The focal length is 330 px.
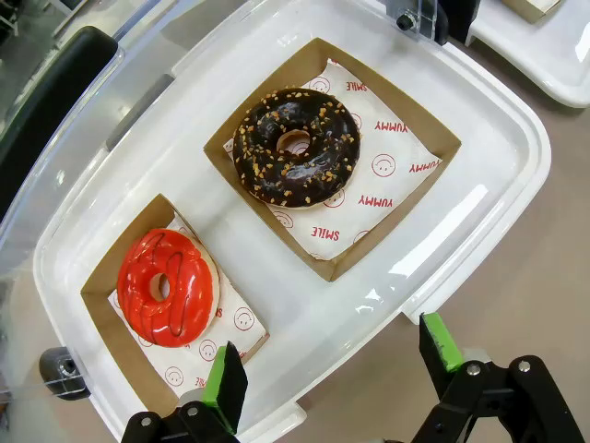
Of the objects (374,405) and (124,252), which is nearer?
(374,405)

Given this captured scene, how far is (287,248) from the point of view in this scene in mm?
249

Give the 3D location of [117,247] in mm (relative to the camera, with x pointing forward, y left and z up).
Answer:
(256, 150, -18)

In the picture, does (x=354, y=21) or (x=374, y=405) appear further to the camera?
(x=354, y=21)

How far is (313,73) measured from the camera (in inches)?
9.66

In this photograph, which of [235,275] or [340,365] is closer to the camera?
[340,365]

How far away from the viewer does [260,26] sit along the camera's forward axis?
271 mm

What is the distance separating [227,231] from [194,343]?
0.098 meters

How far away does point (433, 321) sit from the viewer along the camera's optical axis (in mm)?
118

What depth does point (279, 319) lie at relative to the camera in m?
0.243

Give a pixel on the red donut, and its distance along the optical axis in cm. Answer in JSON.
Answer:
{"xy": [168, 287], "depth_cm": 24.9}

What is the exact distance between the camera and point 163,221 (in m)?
0.263

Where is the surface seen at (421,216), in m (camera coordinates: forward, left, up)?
(0.229, -0.092, 0.007)

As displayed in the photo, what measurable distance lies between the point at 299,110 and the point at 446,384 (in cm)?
19.6

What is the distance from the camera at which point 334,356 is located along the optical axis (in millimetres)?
222

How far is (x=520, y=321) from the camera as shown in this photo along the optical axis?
0.207m

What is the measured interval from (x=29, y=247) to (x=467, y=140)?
0.454 metres

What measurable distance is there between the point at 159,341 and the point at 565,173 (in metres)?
0.356

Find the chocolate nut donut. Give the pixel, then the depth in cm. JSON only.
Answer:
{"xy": [295, 147], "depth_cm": 24.3}
